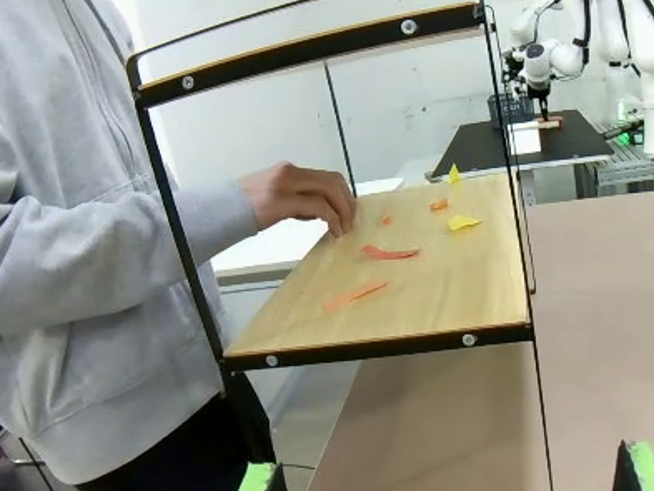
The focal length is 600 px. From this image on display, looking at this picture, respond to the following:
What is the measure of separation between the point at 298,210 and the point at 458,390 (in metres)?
0.23

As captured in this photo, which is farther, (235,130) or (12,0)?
(235,130)

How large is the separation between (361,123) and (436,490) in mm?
3289

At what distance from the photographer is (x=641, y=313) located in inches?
24.07

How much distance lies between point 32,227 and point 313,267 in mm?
236

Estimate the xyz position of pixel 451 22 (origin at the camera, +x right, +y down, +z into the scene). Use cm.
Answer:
(5.9, -11.2, 28.3)

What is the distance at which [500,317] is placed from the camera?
344 mm

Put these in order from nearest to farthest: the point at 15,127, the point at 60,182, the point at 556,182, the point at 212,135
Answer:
1. the point at 15,127
2. the point at 60,182
3. the point at 556,182
4. the point at 212,135

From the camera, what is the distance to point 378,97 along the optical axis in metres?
3.54

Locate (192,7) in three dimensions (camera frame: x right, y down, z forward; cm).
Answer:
(-54.9, -93.8, 223.5)

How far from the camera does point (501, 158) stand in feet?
6.79

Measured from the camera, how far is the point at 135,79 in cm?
34.3

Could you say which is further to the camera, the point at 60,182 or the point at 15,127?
the point at 60,182

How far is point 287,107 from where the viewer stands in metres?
2.98

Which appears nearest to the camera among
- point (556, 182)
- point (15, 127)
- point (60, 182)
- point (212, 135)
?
point (15, 127)

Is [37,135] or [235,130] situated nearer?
[37,135]

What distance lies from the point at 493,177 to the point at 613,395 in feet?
0.97

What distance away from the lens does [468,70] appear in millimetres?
3381

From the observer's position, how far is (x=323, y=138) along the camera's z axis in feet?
11.10

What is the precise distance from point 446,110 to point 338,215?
307.1cm

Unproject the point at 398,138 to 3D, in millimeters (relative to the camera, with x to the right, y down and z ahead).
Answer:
(420, -642, 3578)

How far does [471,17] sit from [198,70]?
0.504 ft

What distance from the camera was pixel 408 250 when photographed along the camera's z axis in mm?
502
